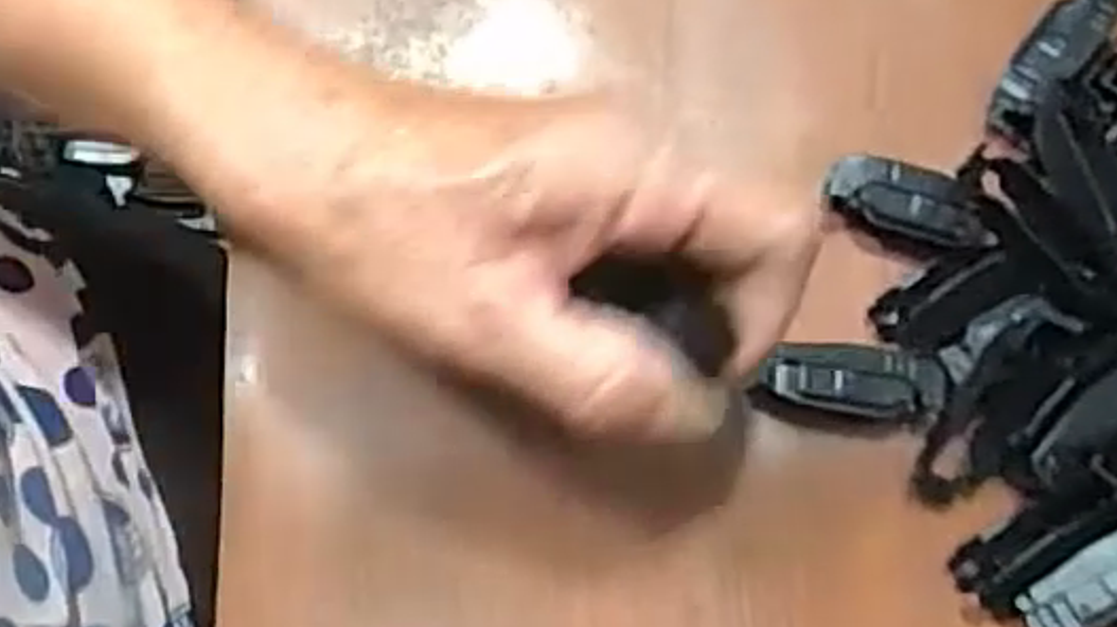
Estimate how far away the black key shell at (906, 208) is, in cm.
34.3
